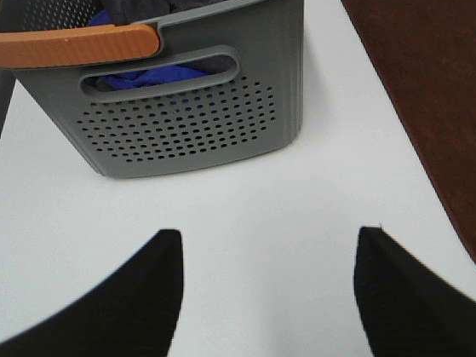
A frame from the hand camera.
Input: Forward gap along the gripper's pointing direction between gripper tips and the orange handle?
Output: around 18.3 cm
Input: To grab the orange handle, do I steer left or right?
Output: left
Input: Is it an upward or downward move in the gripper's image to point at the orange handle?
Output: up
